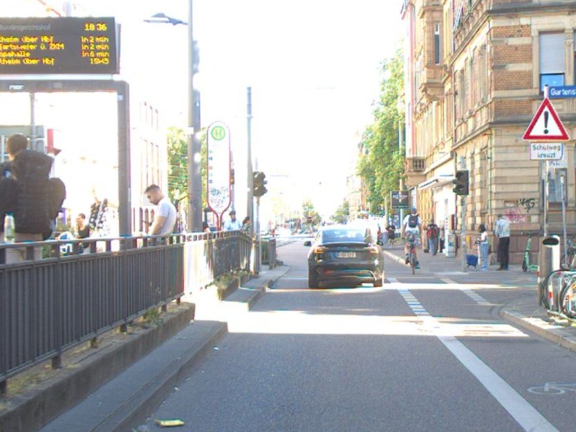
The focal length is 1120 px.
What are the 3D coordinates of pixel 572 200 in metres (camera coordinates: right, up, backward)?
(9.77, 0.53, -37.78)

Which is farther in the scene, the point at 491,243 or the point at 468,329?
the point at 491,243

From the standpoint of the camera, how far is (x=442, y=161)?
54541mm

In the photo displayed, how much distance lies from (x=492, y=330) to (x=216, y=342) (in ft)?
14.8

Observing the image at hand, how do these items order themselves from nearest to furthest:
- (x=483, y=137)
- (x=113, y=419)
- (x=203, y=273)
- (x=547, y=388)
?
1. (x=113, y=419)
2. (x=547, y=388)
3. (x=203, y=273)
4. (x=483, y=137)

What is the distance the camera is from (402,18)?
7948 centimetres

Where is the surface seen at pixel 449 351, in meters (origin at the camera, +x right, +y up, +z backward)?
(1.98, -1.59, -13.61)

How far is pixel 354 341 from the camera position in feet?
49.4

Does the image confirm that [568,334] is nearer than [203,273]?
Yes

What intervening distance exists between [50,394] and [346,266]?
18.3 metres

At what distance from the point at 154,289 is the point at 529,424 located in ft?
20.0

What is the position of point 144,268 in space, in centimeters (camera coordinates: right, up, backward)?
(-162, -57, -1285)

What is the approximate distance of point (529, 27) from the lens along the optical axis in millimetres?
38143

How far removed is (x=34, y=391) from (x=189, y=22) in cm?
1312

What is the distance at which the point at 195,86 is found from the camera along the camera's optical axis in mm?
20068

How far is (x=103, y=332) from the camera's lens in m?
10.5

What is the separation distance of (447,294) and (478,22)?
1854 centimetres

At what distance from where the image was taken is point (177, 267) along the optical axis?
50.8 ft

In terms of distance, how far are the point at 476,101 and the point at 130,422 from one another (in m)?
36.8

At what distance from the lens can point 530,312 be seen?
19001 millimetres

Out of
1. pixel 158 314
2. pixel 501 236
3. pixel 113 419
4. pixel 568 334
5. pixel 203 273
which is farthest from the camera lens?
pixel 501 236

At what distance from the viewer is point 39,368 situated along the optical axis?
331 inches
